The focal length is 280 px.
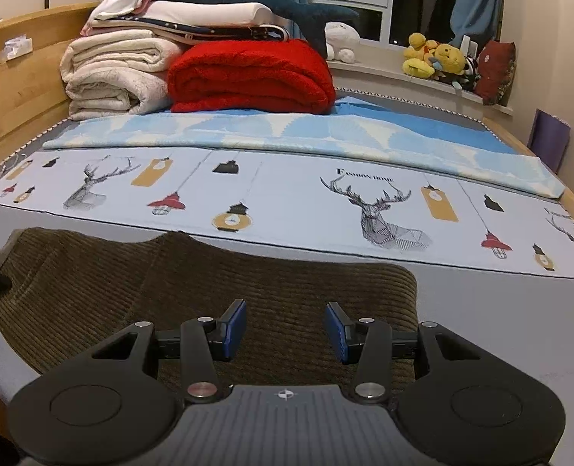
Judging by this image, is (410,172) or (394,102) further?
(394,102)

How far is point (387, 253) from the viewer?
0.410 m

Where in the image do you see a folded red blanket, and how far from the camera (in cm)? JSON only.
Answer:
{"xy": [251, 76], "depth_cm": 79.5}

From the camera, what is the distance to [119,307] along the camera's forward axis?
0.923 ft

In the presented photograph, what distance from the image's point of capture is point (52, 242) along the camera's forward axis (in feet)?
1.073

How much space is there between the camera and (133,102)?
0.873 metres

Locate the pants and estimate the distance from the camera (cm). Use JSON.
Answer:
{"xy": [213, 282], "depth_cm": 29.9}

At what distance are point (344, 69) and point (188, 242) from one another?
1.242 meters

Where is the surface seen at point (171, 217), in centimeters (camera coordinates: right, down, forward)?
(-19.8, -2.8, 45.8)

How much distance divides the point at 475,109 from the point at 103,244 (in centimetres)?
161.4

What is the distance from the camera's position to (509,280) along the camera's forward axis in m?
0.362

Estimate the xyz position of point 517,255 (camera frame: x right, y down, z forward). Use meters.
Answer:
(0.441, 0.039, 0.410)

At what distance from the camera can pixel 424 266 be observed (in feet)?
1.272

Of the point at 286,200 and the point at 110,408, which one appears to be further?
the point at 286,200

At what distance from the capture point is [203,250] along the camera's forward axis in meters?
0.325

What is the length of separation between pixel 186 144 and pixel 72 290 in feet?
1.649

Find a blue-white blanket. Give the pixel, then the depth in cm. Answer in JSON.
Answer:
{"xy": [328, 137], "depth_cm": 73.9}

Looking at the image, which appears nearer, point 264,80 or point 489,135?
point 264,80

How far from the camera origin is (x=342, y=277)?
0.303 metres

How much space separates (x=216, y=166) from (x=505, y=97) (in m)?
1.484
